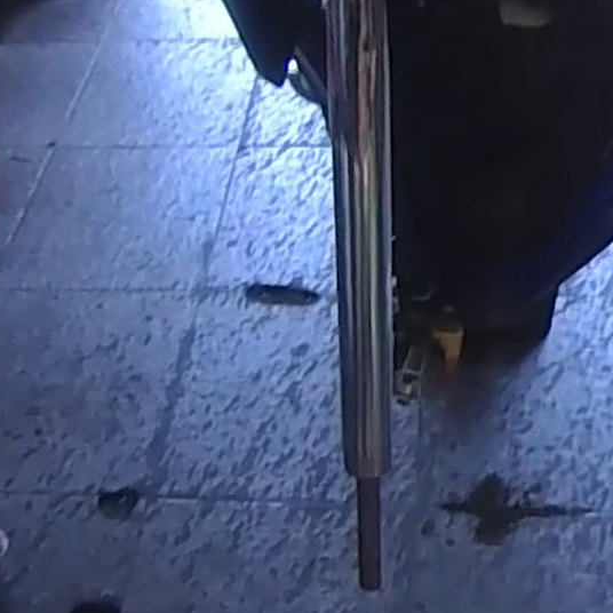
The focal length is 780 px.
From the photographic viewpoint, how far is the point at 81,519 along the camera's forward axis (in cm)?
85.0

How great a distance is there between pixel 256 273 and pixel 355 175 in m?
0.72

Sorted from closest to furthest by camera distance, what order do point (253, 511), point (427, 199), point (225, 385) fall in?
point (427, 199)
point (253, 511)
point (225, 385)

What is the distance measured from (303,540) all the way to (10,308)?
1.697 feet

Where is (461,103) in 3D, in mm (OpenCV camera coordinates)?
(116, -148, 579)

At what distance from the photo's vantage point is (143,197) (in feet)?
3.85

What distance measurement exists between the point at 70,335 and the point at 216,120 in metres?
0.44

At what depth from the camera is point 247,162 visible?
3.880ft

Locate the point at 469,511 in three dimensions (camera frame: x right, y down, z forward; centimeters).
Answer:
(17.3, 21.8, 79.5)

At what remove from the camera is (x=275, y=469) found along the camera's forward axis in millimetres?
864

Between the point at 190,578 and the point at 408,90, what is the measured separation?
53.1 cm

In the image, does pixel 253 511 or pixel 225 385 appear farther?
pixel 225 385

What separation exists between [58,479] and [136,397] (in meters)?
0.13

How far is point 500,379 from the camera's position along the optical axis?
0.89 meters

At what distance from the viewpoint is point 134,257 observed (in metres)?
1.09

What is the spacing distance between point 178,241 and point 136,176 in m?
0.15

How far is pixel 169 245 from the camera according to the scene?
1104mm

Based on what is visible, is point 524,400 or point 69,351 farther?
point 69,351

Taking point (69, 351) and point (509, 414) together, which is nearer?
point (509, 414)

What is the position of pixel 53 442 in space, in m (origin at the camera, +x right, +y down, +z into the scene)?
(-0.294, 0.162, 0.934)

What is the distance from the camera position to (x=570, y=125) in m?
0.57

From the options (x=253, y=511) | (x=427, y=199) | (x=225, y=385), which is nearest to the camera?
(x=427, y=199)

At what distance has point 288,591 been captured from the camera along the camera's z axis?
0.77m
